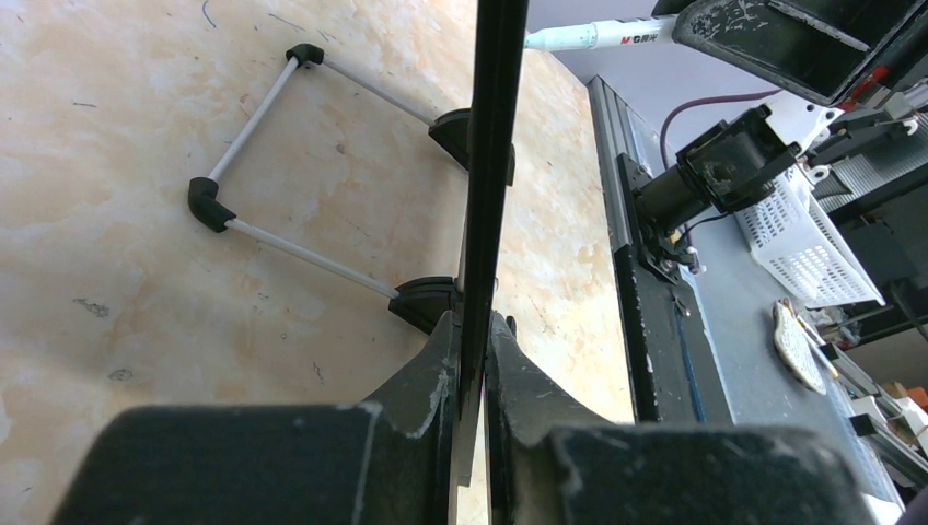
> Quick check: fingertips to the white marker located at (610, 33), along the approach axis, how far?
[A] 10 centimeters
[B] 7 centimeters
[C] 4 centimeters
[D] 5 centimeters
A
> gripper to the white marker located at (610, 33): go left or go right?
[A] left
[B] right
B
